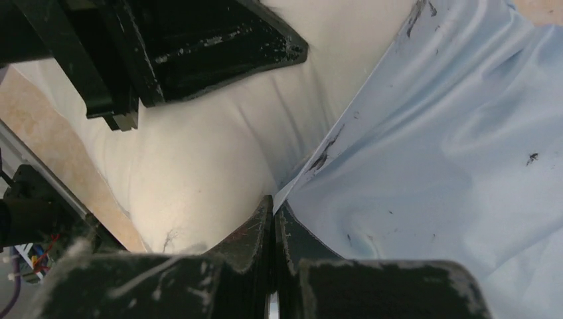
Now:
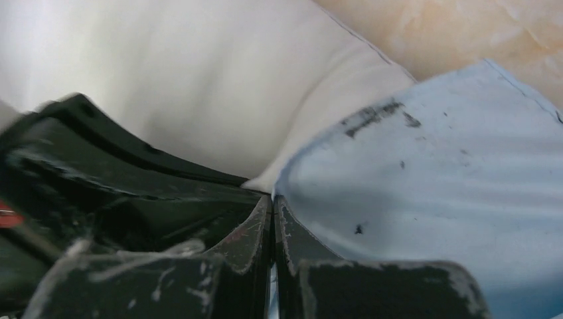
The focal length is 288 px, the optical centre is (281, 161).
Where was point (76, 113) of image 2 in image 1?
moved
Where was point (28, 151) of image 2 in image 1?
moved
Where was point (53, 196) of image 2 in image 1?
moved
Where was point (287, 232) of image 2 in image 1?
on the gripper
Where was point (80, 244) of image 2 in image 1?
moved
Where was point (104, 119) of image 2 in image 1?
moved
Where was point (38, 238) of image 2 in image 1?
moved
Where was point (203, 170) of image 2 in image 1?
moved
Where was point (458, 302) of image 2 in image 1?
on the gripper
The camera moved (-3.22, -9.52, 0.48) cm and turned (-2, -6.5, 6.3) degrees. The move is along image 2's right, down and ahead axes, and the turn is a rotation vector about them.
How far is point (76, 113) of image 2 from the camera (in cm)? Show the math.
Match in image 1: it moved, so can't triangulate
Depth ≈ 12.1 cm
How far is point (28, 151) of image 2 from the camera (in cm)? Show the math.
Match in image 1: it moved, so can't triangulate
Depth ≈ 9.7 cm
